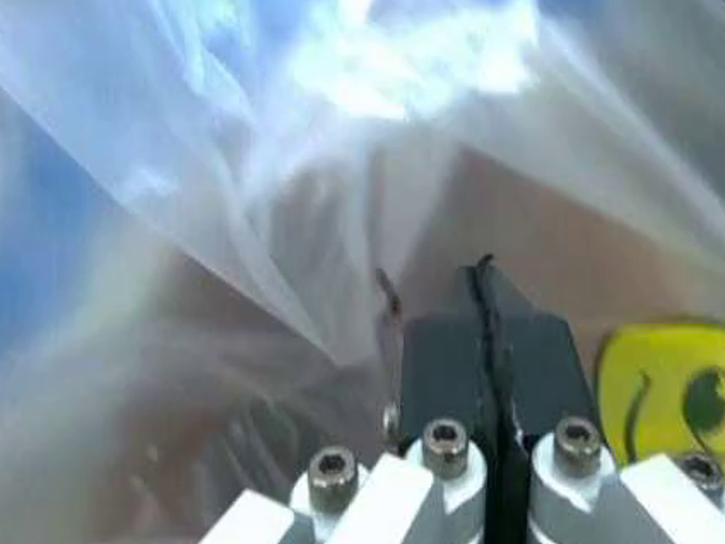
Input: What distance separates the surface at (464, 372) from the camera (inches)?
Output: about 4.0 inches
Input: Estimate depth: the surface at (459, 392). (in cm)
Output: about 9.9 centimetres
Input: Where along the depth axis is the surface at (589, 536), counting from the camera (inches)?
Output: about 3.2 inches
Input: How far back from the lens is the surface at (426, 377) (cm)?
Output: about 10.2 centimetres
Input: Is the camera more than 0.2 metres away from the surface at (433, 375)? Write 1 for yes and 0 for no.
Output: 0
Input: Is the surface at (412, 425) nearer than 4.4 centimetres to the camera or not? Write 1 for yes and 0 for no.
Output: 0
